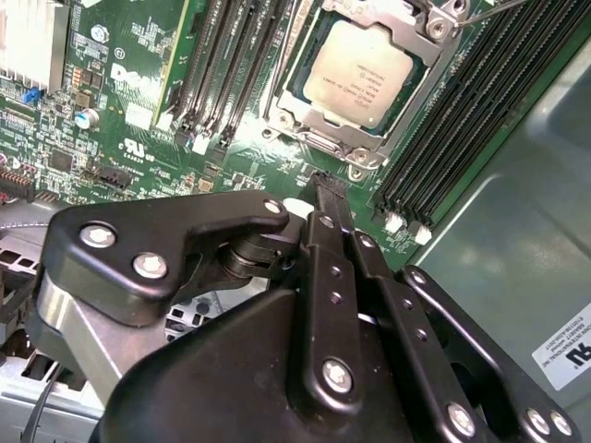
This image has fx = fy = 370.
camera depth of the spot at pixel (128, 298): 0.065 m
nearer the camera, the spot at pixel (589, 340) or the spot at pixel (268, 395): the spot at pixel (268, 395)
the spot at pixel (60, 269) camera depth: 0.067 m
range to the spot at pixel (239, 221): 0.100 m
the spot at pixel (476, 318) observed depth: 0.174 m
